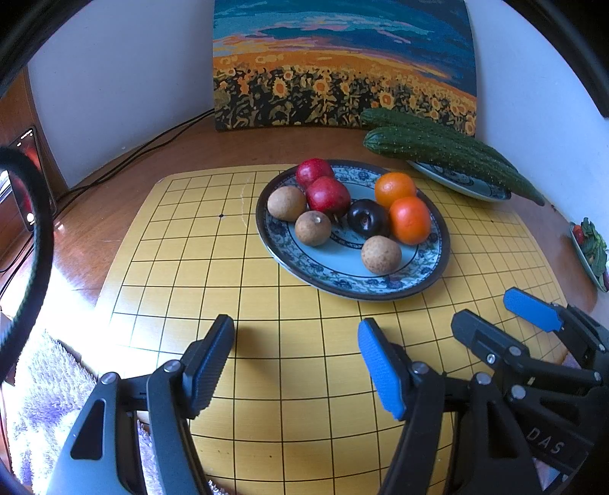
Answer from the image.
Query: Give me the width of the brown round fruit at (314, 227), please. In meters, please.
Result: approx. 0.023 m
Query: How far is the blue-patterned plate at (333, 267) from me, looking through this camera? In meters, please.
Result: approx. 0.145 m
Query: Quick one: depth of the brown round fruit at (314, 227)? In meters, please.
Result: approx. 0.140 m
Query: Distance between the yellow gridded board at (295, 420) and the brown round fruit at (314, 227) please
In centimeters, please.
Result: approx. 10.8 cm
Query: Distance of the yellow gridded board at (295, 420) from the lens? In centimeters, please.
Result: approx. 9.3 cm
